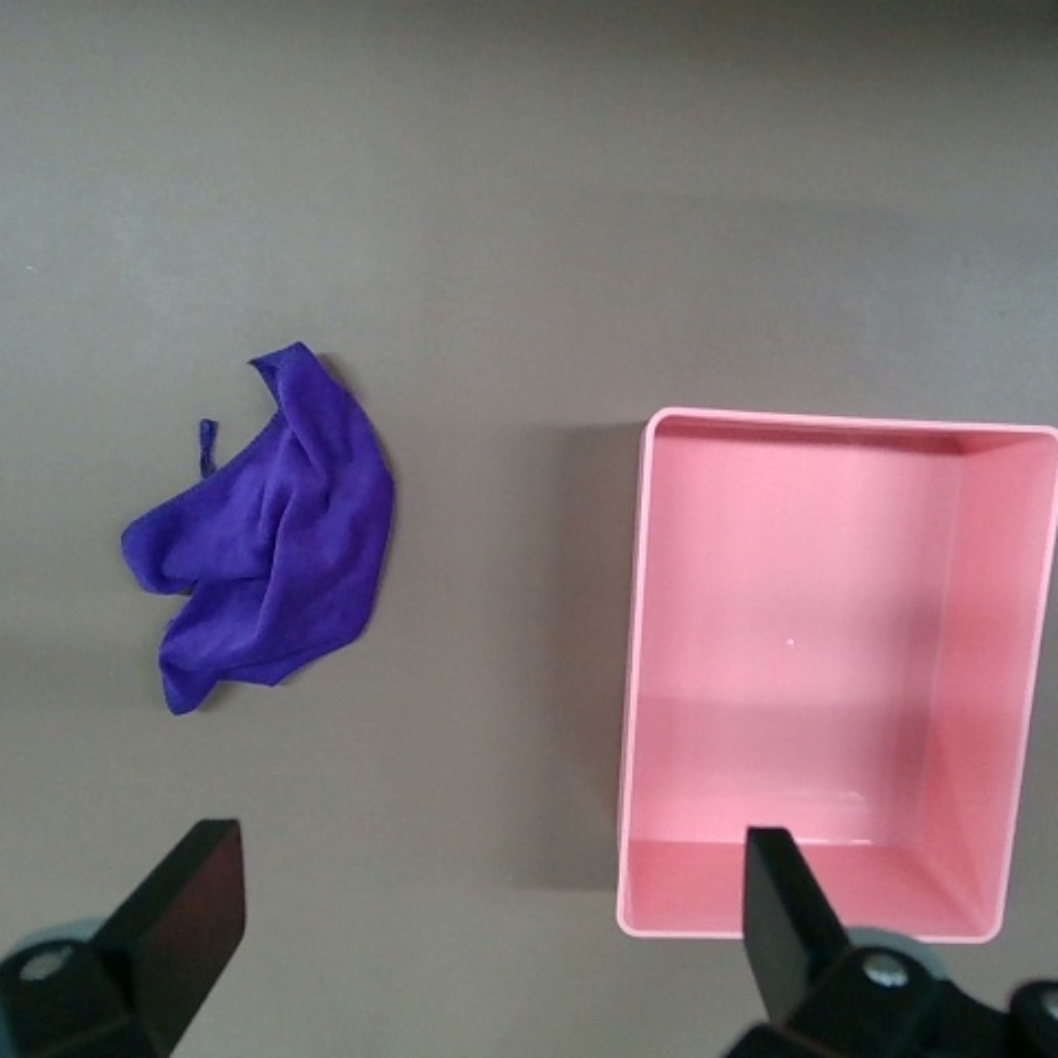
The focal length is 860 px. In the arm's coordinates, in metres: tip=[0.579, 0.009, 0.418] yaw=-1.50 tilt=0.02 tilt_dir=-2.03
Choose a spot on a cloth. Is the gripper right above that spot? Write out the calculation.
Cloth: pixel (270, 532)
Spot straight below the gripper: (527, 544)
Error right in the image ≈ -0.162 m
Error up in the image ≈ 0.015 m
Image right, in the arm's axes = (cos(yaw), sin(yaw)) = (cos(-1.50), sin(-1.50)) = (0.071, -0.997)
Image up, in the arm's axes = (-sin(yaw), cos(yaw)) = (0.997, 0.071)
Move = error right * image right + error up * image up = -0.162 * (0.071, -0.997) + 0.015 * (0.997, 0.071) = (0.003, 0.163) m
Target = tip + move = (0.579, 0.009) + (0.003, 0.163) = (0.582, 0.172) m
Distance to move = sqrt(0.003^2 + 0.163^2) = 0.163 m
Lined up (within 0.02 m)? 0.163 >= 0.02, so no
